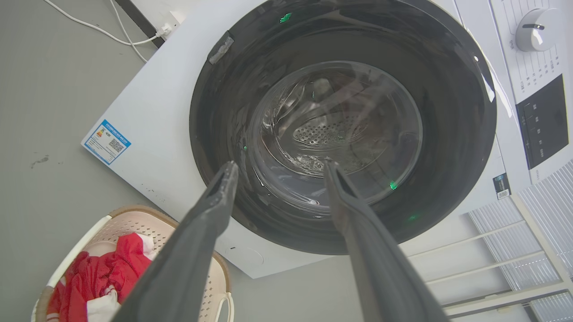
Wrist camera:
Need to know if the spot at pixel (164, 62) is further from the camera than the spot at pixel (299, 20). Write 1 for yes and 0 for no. 1
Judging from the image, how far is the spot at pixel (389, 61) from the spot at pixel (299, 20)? Around 0.138 m, point to point.
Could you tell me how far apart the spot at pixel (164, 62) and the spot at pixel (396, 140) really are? 0.423 m
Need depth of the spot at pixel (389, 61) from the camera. Estimated at 0.307 m.
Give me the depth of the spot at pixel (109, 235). 0.423 m, roughly.
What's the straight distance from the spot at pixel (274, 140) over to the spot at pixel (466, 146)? Around 0.328 m.
